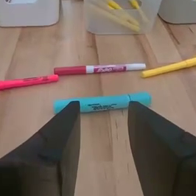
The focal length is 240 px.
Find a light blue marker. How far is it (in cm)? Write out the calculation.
Position in the image: (102, 104)
Edge pixels: (53, 107), (151, 99)
Size in the image = √((151 − 53)² + (107 − 99)²) = 98 px
Physical size ≈ 12.0 cm
Depth = focal length × physical size / size in the image = 240 × 12.0 / 98 = 29.4 cm
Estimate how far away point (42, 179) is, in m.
0.040
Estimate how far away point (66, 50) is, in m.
0.398
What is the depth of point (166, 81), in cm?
33.8
